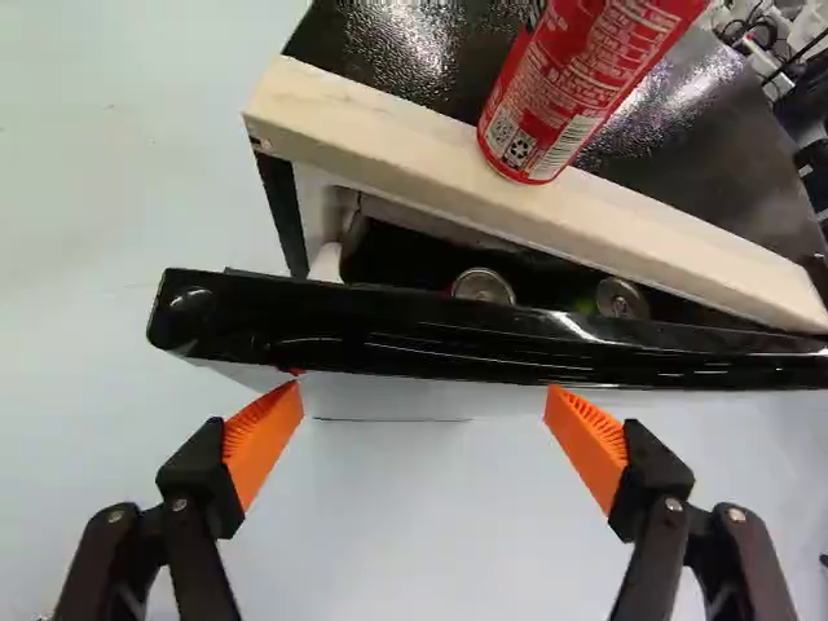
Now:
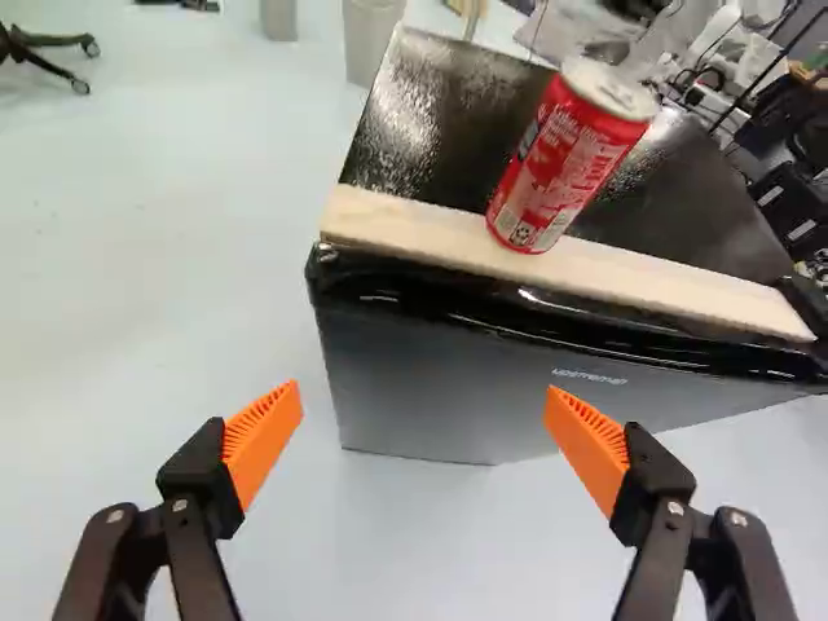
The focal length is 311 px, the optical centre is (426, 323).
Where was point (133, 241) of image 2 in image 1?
[95, 142]
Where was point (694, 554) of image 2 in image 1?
on the gripper
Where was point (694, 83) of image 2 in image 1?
[743, 37]
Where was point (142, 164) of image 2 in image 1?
[108, 53]
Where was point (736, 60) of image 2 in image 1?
[792, 18]
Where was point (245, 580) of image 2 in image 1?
hidden
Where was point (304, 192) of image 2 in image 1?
hidden
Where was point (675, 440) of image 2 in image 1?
[644, 411]
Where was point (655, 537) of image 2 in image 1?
on the gripper
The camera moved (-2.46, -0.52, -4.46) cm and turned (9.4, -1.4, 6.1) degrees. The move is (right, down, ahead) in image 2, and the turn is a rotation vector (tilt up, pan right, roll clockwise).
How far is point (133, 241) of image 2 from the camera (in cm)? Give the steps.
Same point in image 1: (95, 142)
Lens distortion: too large to triangulate
Depth by eye: about 101.7 cm
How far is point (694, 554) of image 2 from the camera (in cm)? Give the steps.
Same point in image 1: it moves with the camera, so can't triangulate
Depth by eye: about 10.1 cm
